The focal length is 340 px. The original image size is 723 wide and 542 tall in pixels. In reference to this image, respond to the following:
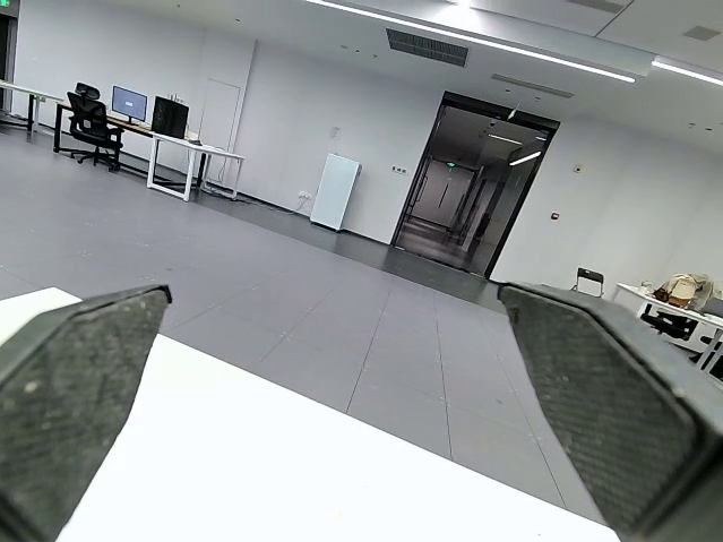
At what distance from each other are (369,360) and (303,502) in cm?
188.9

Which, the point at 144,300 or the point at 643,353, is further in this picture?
the point at 144,300

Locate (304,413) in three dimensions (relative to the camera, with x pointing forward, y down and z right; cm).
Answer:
(40.5, 17.1, -6.8)

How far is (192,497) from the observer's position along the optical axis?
275 mm

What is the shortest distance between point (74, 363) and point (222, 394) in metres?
0.37

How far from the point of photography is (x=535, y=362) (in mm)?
81

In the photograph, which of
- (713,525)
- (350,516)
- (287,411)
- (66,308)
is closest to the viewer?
(713,525)

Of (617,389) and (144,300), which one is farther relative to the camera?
(144,300)

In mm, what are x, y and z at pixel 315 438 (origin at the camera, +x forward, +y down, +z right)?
(374, 186, -52)

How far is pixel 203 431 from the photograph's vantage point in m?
0.34

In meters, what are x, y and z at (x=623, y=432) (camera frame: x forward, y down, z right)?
(0.058, 0.027, 0.044)

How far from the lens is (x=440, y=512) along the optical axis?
337 mm

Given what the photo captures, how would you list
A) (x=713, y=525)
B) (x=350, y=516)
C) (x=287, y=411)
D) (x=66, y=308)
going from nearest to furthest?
(x=713, y=525) < (x=66, y=308) < (x=350, y=516) < (x=287, y=411)

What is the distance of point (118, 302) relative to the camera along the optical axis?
73 millimetres

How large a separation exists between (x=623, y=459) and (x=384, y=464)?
363mm

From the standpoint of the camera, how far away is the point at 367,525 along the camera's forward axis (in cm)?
30.0

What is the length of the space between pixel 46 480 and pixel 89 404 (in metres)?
0.01

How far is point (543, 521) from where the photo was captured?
36.6 centimetres

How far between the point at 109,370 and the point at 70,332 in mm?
14

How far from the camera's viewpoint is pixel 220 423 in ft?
1.16

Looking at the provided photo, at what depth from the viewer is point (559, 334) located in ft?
0.24

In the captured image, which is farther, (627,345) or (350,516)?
(350,516)

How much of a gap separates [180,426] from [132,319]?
32.2 cm
